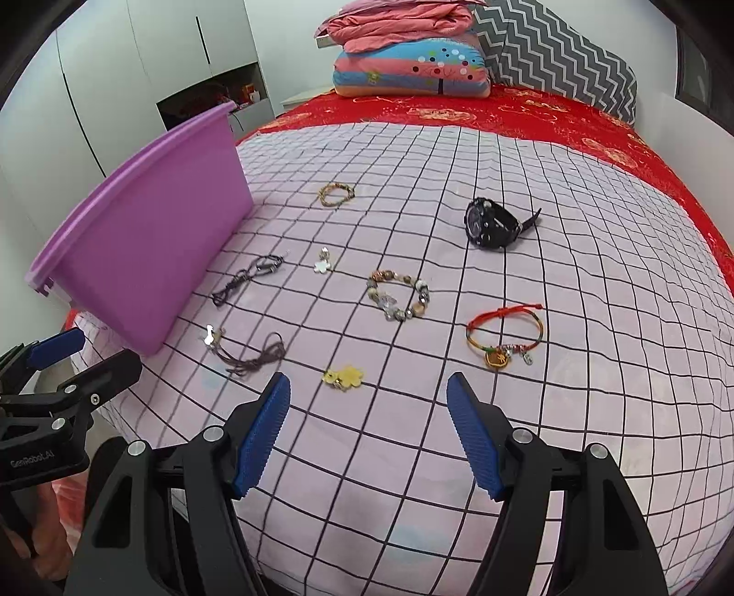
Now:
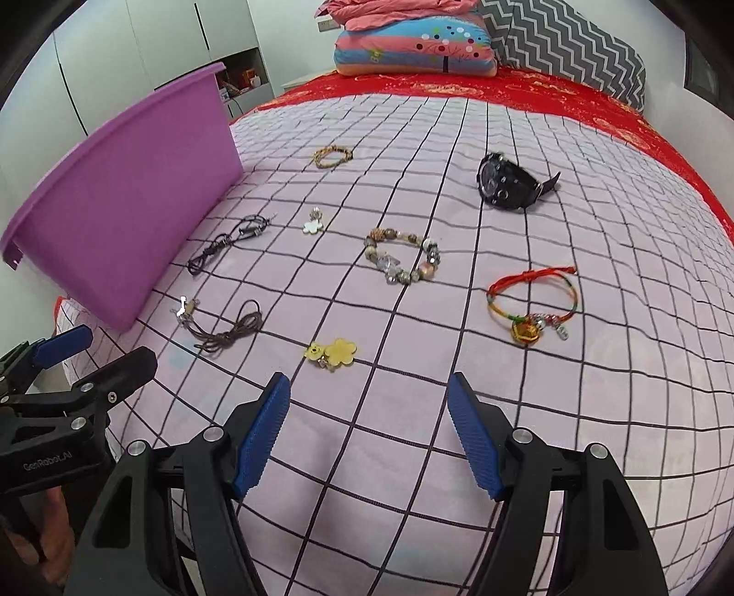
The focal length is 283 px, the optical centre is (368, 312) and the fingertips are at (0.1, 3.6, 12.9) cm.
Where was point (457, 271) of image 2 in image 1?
[443, 309]
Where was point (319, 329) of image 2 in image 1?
[333, 358]
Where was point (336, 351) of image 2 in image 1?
[347, 376]
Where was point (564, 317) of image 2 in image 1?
[530, 346]
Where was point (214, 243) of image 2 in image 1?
[236, 278]
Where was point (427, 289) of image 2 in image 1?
[419, 325]
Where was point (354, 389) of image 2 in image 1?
[362, 405]
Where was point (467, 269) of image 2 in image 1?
[451, 307]
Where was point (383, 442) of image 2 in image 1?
[385, 445]
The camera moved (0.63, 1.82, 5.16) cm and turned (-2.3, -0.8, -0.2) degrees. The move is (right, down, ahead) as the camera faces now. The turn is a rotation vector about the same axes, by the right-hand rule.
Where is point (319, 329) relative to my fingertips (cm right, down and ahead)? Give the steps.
Same point in image 1: (333, 358)
Lens distortion: small
With the camera's turn undone = (333, 358) rotated by (2.3, 0.8, 0.2) degrees = (337, 346)
Disparity in x = 337 - 319 = 18 px
Pixels from centre = 337 - 368 = -31 px
Depth = (focal length * move right - pixels from centre * move ahead) / disparity = (283 * 0.63 - (-31) * 5.16) / 18 = (178.29 - (-159.96)) / 18 = 338.25 / 18 = 18.8 cm
Right of the camera = (x - centre x) * depth / focal length = (319 - 368) * 18.8 / 283 = -3.3 cm
Down from the camera = (y - centre y) * depth / focal length = (329 - 312) * 18.8 / 283 = 1.1 cm
From the fingertips = (right, down, depth) - fingertips = (-3.3, 1.1, 18.8) - (0.1, 3.6, 12.9) = (-3.4, -2.5, 5.9) cm
Between the fingers? no
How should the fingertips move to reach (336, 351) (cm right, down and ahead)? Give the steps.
Same point in image 1: (347, 376)
Lens distortion: small
With the camera's turn undone = (347, 376) rotated by (2.3, 0.8, 0.2) degrees = (351, 364)
Disparity in x = 351 - 336 = 15 px
Pixels from centre = 351 - 368 = -17 px
Depth = (focal length * move right - pixels from centre * move ahead) / disparity = (283 * 0.63 - (-17) * 5.16) / 15 = (178.29 - (-87.72)) / 15 = 266.01 / 15 = 17.7 cm
Right of the camera = (x - centre x) * depth / focal length = (336 - 368) * 17.7 / 283 = -2.0 cm
Down from the camera = (y - centre y) * depth / focal length = (351 - 312) * 17.7 / 283 = 2.4 cm
From the fingertips = (right, down, depth) - fingertips = (-2.0, 2.4, 17.7) - (0.1, 3.6, 12.9) = (-2.1, -1.2, 4.8) cm
Between the fingers? no
